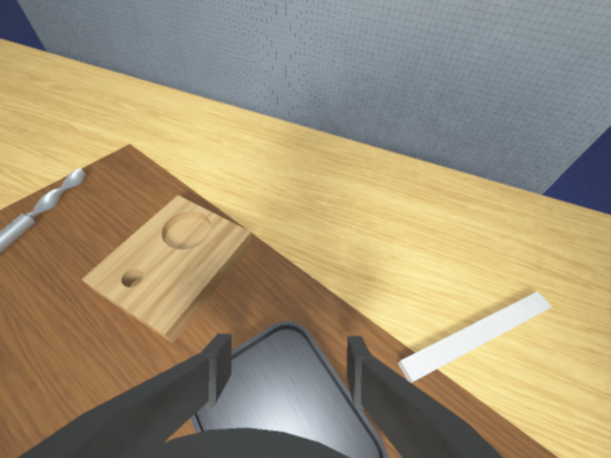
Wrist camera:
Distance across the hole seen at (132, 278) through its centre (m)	0.014
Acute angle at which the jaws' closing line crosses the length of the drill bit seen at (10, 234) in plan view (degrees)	73
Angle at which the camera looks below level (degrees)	53
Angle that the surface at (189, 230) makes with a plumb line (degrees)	90
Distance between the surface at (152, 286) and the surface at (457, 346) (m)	0.206
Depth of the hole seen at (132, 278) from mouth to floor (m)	0.014
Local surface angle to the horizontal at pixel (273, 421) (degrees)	0
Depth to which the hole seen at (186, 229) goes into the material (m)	0.008
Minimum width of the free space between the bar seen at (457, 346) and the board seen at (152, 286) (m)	0.133
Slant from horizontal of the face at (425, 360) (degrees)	0
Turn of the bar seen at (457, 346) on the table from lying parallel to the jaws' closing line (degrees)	25
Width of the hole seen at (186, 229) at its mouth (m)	0.036
